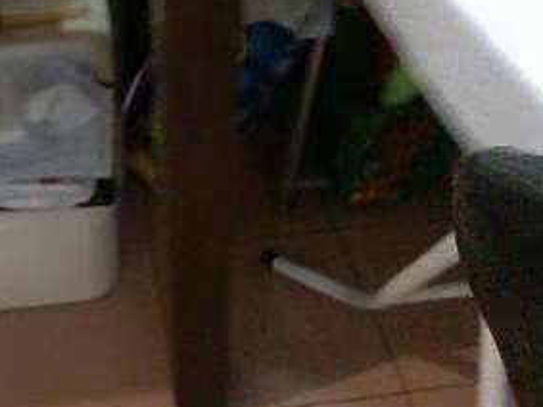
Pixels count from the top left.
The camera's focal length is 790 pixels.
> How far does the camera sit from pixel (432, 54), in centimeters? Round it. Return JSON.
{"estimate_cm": 29}
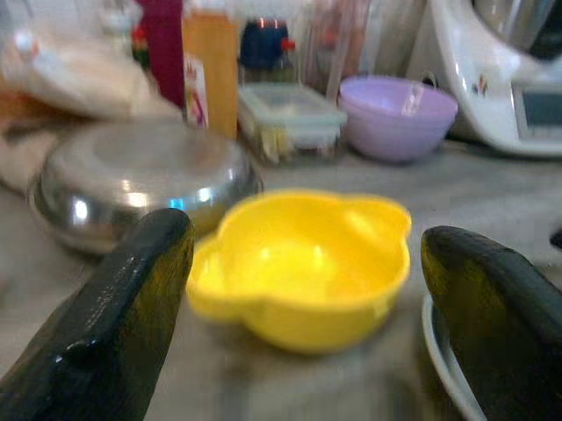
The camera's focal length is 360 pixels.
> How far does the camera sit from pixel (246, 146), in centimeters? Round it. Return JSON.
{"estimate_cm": 41}
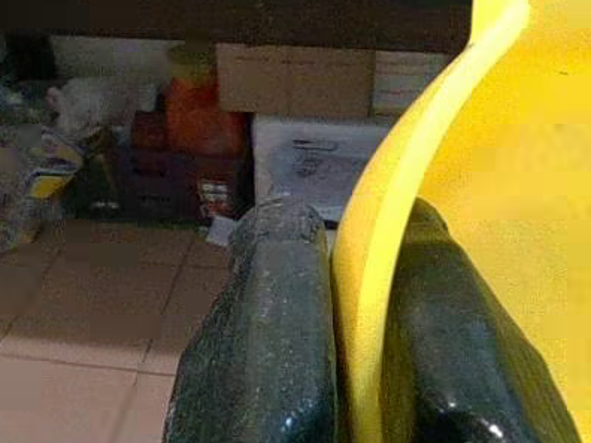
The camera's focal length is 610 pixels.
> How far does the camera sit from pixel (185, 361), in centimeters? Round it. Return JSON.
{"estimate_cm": 7}
